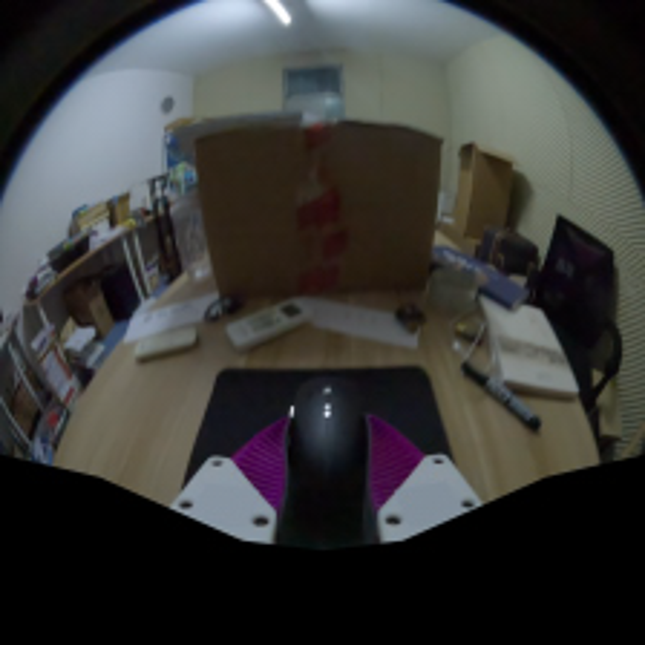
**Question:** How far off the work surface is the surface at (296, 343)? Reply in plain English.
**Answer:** Its height is 0.0 inches.

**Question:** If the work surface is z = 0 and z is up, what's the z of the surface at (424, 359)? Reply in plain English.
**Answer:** Its height is 0.0 inches.

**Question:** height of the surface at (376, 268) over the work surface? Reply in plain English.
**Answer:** It's 1.9 inches up.

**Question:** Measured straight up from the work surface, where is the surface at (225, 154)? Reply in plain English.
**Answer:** Its height is 10.4 inches.

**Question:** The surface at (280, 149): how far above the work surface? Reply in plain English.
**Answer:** It's 10.2 inches up.

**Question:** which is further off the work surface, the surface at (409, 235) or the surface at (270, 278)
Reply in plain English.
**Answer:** It's the surface at (409, 235).

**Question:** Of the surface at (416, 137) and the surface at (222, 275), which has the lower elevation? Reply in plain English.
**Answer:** The surface at (222, 275) is lower.

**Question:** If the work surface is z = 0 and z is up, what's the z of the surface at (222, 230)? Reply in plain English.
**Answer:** It's 5.4 inches up.

